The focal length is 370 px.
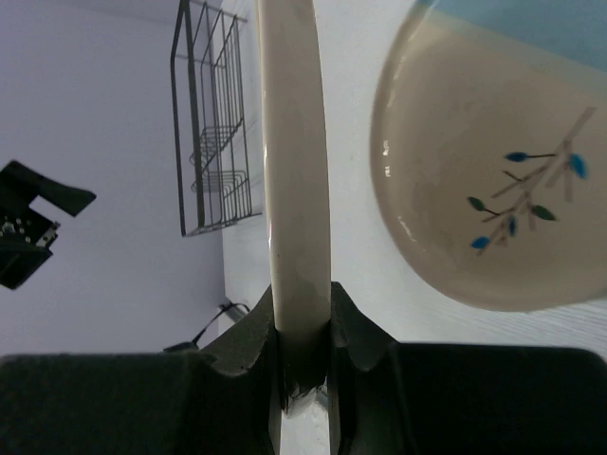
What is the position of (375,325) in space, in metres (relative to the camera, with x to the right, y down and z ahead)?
(0.017, 0.024, 0.095)

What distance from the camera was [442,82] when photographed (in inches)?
10.40

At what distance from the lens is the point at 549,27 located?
192mm

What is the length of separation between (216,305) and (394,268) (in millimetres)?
780

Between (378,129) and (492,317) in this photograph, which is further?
(378,129)

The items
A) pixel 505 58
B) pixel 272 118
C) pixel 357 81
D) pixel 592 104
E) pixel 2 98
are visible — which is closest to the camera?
pixel 272 118

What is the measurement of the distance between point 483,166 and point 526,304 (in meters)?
0.085

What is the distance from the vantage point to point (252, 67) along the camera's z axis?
66.1 centimetres

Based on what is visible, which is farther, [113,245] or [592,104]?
[113,245]

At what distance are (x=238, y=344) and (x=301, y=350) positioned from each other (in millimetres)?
23

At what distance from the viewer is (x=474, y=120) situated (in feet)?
0.777

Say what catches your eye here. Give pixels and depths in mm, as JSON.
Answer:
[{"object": "blue-sprig plate", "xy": [492, 172], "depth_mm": 221}]

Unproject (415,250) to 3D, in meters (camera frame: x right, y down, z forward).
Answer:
(0.080, 0.015, 0.275)

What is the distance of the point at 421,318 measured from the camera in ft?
0.991

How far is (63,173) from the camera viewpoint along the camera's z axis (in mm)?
857

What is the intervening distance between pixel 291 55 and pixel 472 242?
0.188m

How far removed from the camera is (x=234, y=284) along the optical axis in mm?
872

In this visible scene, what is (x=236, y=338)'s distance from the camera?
87 millimetres
